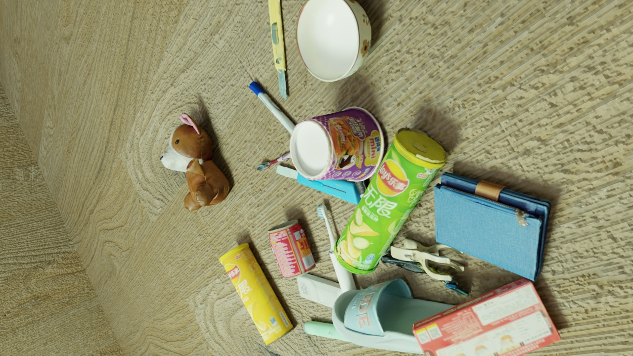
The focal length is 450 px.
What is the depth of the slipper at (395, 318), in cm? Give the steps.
Edge pixels: (333, 306), (453, 306)
Real size across the line of sight ~ 17.4 cm
Size in pixels = 453 - 333 = 120 px
Depth = focal length * real size / size in pixels = 450 * 17.4 / 120 = 65.2 cm
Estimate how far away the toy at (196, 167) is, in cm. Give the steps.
Edge pixels: (181, 114), (225, 198)
Real size across the line of sight ~ 20.4 cm
Size in pixels = sqrt((225 - 181)**2 + (198 - 114)**2) = 95 px
Depth = focal length * real size / size in pixels = 450 * 20.4 / 95 = 96.6 cm
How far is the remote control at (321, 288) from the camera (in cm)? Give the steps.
Edge pixels: (296, 278), (341, 293)
Real size across the line of sight ~ 8.8 cm
Size in pixels = sqrt((341 - 296)**2 + (293 - 278)**2) = 47 px
Depth = focal length * real size / size in pixels = 450 * 8.8 / 47 = 84.3 cm
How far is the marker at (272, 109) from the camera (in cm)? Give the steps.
Edge pixels: (251, 82), (293, 130)
Real size across the line of sight ~ 11.0 cm
Size in pixels = sqrt((293 - 251)**2 + (130 - 82)**2) = 64 px
Depth = focal length * real size / size in pixels = 450 * 11.0 / 64 = 77.3 cm
